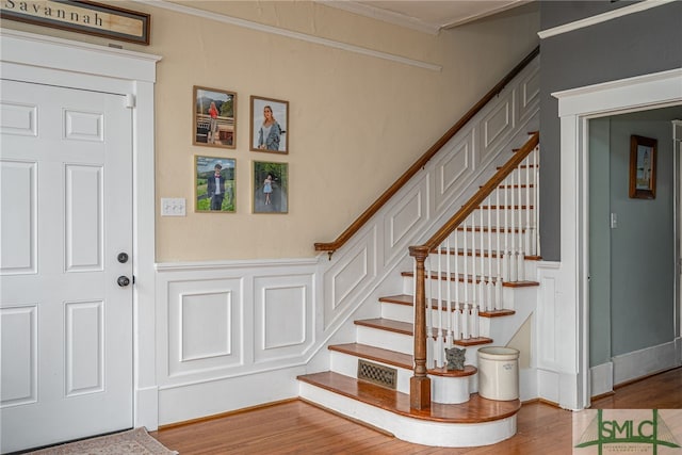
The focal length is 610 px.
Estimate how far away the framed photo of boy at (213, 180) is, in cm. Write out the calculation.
Edge pixels: (215, 157), (215, 212)
True span ≈ 36.3 cm
Span in the image = 212 - 157 = 55 px
Depth = focal length * true span / span in the image = 610 * 36.3 / 55 = 402.6 cm
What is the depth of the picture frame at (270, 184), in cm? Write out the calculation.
Edge pixels: (270, 161), (270, 213)
True span ≈ 36.3 cm
Span in the image = 213 - 161 = 52 px
Depth = focal length * true span / span in the image = 610 * 36.3 / 52 = 425.8 cm
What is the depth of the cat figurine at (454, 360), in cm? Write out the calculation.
Edge pixels: (455, 346), (455, 370)
True span ≈ 14.8 cm
Span in the image = 370 - 346 = 24 px
Depth = focal length * true span / span in the image = 610 * 14.8 / 24 = 376.2 cm
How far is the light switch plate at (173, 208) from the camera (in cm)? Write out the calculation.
Edge pixels: (160, 207), (186, 207)
True span ≈ 16.2 cm
Span in the image = 186 - 160 = 26 px
Depth = focal length * true span / span in the image = 610 * 16.2 / 26 = 380.1 cm
